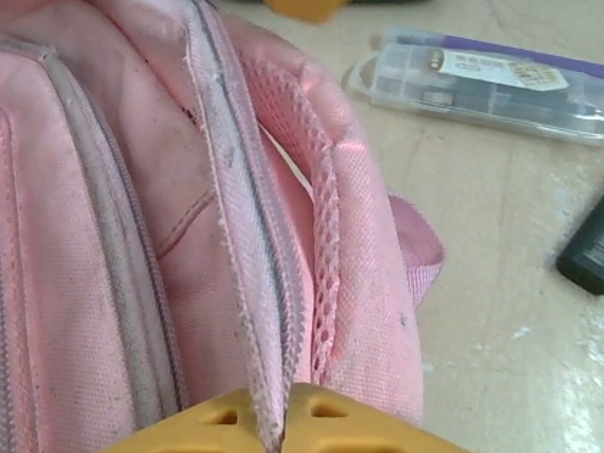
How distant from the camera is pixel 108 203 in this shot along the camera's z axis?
13.2 centimetres

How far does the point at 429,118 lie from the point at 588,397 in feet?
0.510

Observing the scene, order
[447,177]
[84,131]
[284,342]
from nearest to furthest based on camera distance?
[284,342] → [84,131] → [447,177]

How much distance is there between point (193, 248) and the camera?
13.0 centimetres

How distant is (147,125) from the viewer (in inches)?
5.78

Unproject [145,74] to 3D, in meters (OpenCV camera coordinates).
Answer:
(-0.043, -0.042, 0.149)

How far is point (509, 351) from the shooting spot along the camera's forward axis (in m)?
0.229

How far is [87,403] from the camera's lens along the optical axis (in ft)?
0.351

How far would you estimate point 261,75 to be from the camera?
0.453ft

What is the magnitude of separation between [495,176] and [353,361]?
206 mm

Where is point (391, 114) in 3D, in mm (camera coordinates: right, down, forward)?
(48, -61, 307)

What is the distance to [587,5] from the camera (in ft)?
1.238

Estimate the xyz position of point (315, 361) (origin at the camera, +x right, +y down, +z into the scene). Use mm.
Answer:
(2, 24, 101)

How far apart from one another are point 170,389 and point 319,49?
0.873 feet

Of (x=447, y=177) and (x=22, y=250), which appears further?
(x=447, y=177)

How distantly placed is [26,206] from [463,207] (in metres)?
0.199

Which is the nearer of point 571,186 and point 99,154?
point 99,154

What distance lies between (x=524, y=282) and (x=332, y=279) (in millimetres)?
165

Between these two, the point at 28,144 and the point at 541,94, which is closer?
the point at 28,144

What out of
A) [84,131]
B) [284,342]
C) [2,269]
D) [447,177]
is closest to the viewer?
[284,342]

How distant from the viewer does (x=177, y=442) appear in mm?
73

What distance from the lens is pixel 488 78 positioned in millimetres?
298

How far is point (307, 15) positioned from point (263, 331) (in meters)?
0.097
